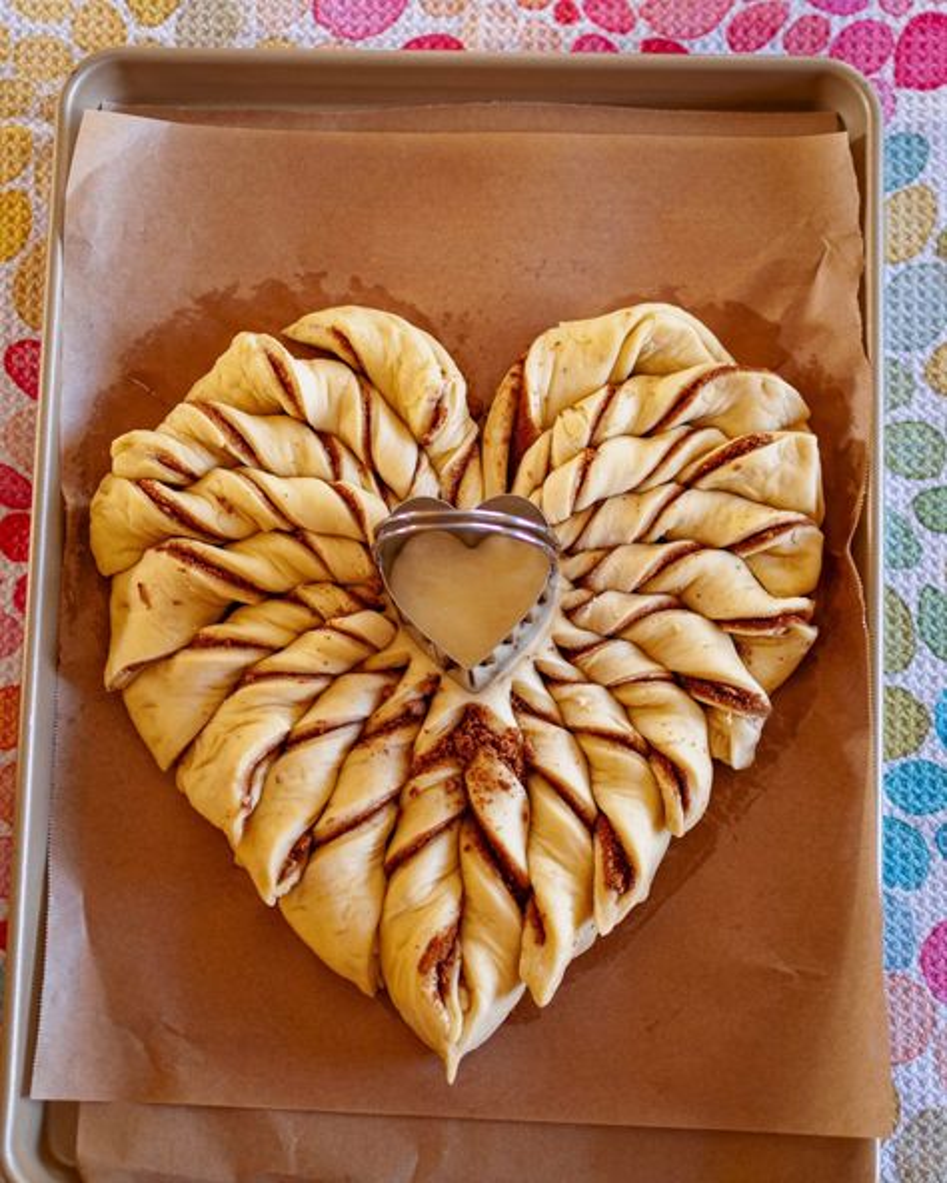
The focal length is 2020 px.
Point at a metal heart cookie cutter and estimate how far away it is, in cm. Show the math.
Pixel: (472, 536)
Edges: (436, 498), (512, 664)
Size in the image = sqrt((512 - 436)**2 + (664 - 498)**2) = 183 px
True size ~ 6.6 cm
Depth = focal length * true size / size in the image = 2020 * 6.6 / 183 = 72.9 cm
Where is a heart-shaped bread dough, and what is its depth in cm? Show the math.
Pixel: (380, 724)
Edges: (206, 814), (794, 394)
Size in the image = sqrt((794 - 206)**2 + (814 - 394)**2) = 723 px
True size ~ 27.6 cm
Depth = focal length * true size / size in the image = 2020 * 27.6 / 723 = 77.1 cm
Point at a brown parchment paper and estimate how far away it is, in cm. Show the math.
Pixel: (482, 282)
Edges: (418, 138), (522, 1114)
Size in the image = sqrt((522 - 418)**2 + (1114 - 138)**2) = 982 px
True size ~ 38.3 cm
Depth = focal length * true size / size in the image = 2020 * 38.3 / 982 = 78.8 cm
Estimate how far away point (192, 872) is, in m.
0.79
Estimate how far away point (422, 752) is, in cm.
76.2
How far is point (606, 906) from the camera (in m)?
0.74
